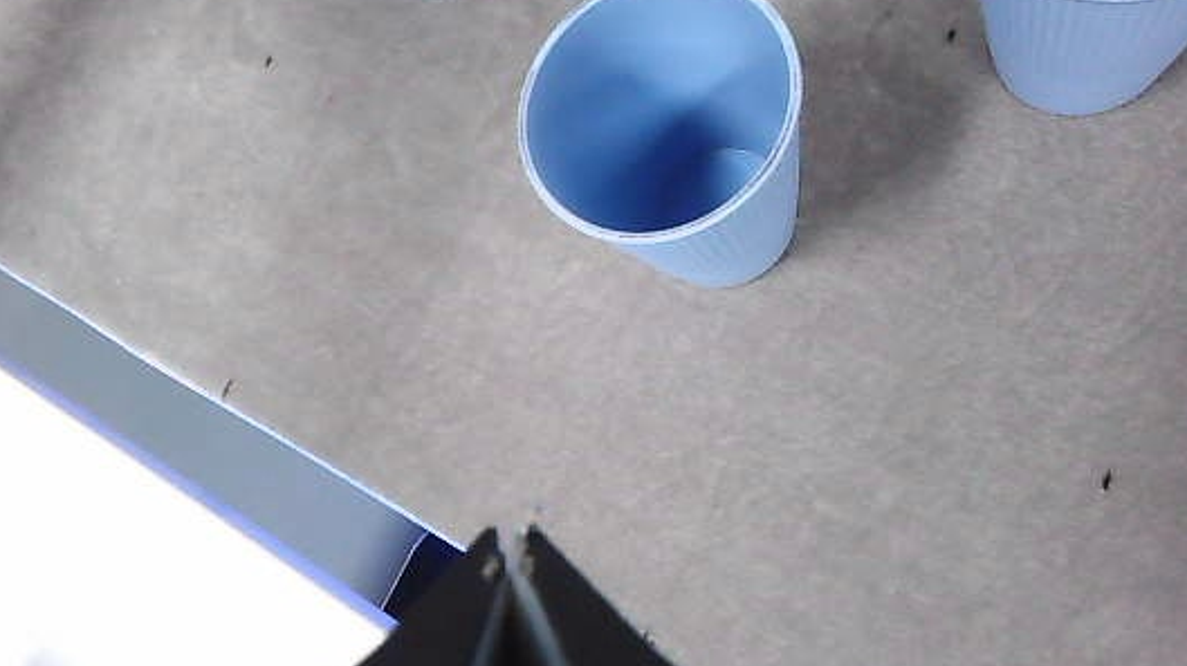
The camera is 37.5 centimeters above the floor.
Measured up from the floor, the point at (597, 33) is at 11.7 centimeters.
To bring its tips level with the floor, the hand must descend 24.8 centimeters.
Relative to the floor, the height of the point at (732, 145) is 1.8 centimeters.
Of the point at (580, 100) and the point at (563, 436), the point at (563, 436) is lower.
